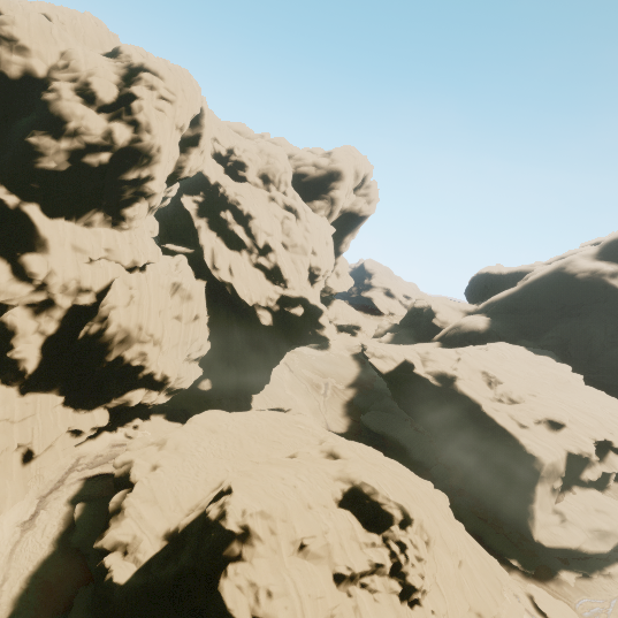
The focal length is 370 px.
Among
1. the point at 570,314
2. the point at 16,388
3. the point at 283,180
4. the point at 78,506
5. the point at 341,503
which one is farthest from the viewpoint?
the point at 570,314

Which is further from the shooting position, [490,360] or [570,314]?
[570,314]

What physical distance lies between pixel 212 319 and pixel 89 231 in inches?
780

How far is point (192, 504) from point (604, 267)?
80880 millimetres

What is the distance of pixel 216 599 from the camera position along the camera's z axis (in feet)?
50.4

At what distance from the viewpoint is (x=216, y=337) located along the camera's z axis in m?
50.6

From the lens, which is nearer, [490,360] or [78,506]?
[78,506]

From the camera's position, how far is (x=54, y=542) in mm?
24095

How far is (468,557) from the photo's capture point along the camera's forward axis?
2722 centimetres

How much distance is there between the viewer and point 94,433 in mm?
36360

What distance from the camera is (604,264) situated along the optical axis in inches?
2825

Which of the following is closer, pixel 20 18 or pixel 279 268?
pixel 20 18

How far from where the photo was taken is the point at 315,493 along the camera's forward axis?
1999cm

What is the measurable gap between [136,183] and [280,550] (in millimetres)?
34336

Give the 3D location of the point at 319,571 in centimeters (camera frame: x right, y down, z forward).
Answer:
(45, 1251, 1737)

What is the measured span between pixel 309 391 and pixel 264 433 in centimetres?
4474

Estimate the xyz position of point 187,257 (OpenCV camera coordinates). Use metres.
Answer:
(-17.78, -7.46, 52.63)

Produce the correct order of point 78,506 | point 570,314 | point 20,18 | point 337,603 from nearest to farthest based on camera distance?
point 337,603 → point 78,506 → point 20,18 → point 570,314

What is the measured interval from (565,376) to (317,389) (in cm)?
4275

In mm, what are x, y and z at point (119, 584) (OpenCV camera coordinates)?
(-9664, 13952, 17982)

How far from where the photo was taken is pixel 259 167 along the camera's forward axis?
6592 centimetres

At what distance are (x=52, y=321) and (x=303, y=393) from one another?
51764 mm

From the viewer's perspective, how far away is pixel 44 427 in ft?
98.4
